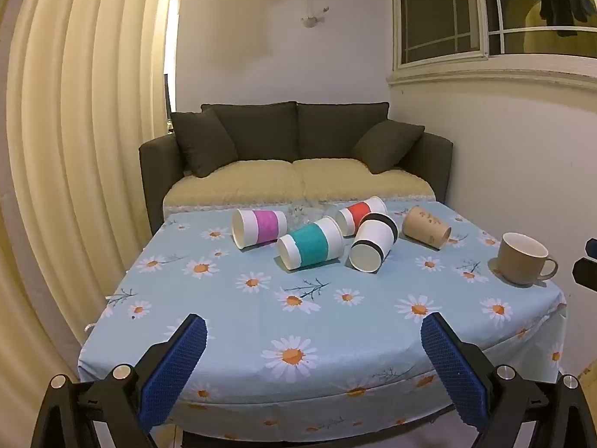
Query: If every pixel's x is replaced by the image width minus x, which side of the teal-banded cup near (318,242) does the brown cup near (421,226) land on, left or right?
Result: left
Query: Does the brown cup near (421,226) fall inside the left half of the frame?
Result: no
